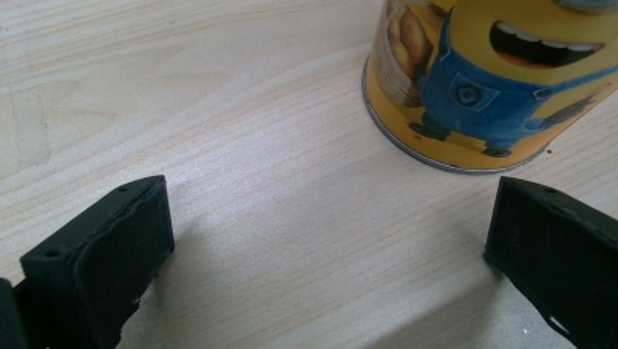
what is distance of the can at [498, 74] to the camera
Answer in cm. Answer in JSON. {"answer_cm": 7.3}
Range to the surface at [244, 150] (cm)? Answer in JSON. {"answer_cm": 11.1}
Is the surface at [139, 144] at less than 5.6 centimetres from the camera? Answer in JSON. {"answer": false}
